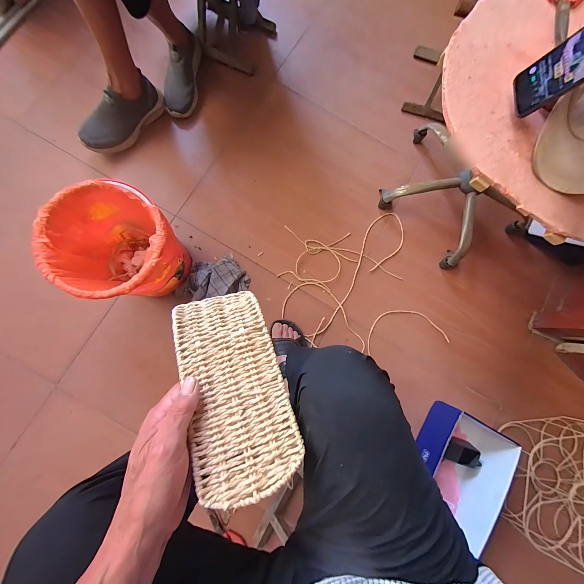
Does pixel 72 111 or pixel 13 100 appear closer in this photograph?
pixel 13 100

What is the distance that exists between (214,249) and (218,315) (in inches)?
18.81

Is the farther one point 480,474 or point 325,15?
point 325,15

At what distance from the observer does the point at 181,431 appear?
0.237 m

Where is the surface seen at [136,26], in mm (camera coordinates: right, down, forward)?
(-460, -785, 726)

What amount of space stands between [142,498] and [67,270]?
544 millimetres

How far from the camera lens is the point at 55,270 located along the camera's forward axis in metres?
0.494

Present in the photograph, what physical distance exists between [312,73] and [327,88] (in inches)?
3.09

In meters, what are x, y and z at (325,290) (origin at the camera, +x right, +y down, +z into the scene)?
(0.106, -0.003, 0.781)

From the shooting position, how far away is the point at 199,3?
769 mm

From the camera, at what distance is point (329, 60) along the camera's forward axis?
87.3 cm

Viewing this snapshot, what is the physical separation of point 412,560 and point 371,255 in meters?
0.687

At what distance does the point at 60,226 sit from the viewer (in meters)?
0.531

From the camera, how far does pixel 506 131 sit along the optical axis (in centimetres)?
43.2

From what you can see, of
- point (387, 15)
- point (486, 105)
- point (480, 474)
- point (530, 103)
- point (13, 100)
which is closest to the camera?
point (530, 103)

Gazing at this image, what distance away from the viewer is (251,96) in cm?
83.3

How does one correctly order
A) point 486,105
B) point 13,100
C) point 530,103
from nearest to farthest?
point 530,103
point 486,105
point 13,100

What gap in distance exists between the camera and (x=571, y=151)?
16.42 inches

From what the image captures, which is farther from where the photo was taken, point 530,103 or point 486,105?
point 486,105

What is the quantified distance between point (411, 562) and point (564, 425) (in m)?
0.846

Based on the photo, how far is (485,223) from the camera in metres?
0.798

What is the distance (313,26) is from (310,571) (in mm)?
1419

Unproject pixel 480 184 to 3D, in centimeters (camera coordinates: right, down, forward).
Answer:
(33.8, -19.4, 44.1)
